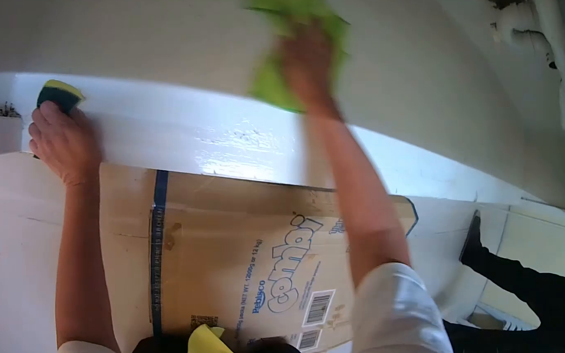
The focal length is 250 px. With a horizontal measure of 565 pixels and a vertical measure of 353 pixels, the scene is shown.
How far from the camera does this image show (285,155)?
1.308 ft

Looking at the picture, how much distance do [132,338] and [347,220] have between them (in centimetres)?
51.4

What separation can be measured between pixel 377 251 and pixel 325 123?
193 mm

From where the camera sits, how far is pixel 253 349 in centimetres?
54.4

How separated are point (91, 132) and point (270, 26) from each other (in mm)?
302

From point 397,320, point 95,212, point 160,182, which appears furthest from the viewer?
point 160,182

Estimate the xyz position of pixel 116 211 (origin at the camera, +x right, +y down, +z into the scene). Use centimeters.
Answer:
(-30.4, 6.7, 39.4)

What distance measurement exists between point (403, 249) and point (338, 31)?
35.6 centimetres

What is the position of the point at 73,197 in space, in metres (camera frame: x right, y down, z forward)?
(-0.251, 0.027, 0.230)

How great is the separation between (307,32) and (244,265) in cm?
44.0

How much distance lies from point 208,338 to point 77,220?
0.370 metres

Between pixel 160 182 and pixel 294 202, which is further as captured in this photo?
pixel 294 202

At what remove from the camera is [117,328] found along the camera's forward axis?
38.3cm

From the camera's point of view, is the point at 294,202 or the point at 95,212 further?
the point at 294,202

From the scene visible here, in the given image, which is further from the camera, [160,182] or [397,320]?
[160,182]

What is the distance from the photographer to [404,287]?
0.738ft

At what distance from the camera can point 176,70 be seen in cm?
31.9

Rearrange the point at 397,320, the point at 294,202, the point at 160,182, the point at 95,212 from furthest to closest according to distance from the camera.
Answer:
the point at 294,202, the point at 160,182, the point at 95,212, the point at 397,320

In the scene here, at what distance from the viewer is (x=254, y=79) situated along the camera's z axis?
0.351 meters

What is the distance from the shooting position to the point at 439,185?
0.613 m

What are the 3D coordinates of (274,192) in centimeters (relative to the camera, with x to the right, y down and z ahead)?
(-1.5, 2.9, 46.7)

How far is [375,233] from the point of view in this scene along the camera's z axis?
29.0 centimetres

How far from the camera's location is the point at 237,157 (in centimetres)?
36.6
